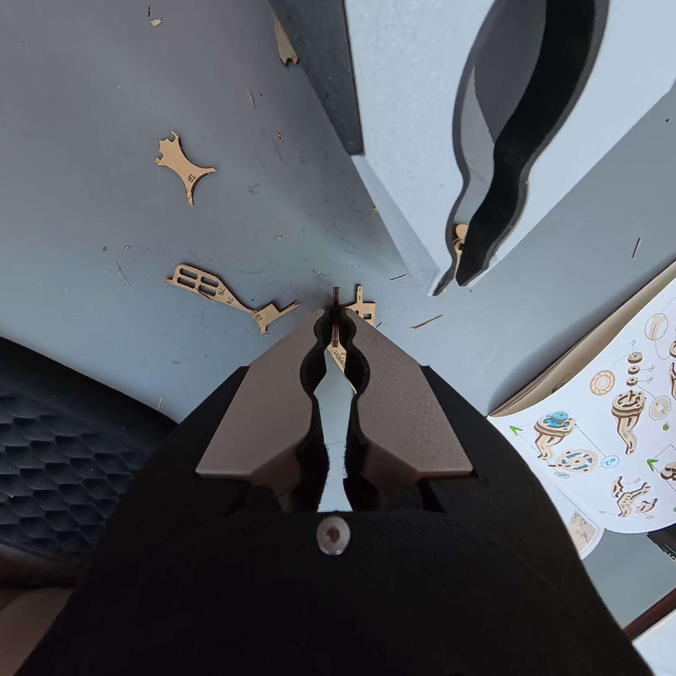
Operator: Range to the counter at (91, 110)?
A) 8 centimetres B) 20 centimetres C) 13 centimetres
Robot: C)
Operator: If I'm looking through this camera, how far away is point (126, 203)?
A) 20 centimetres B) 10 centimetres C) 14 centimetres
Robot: C)
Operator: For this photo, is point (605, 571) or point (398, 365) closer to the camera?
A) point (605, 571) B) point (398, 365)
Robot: B)
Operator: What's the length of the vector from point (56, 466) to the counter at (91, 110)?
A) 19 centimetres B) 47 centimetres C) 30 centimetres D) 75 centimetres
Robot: A)
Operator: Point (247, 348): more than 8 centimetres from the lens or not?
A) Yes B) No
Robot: A)
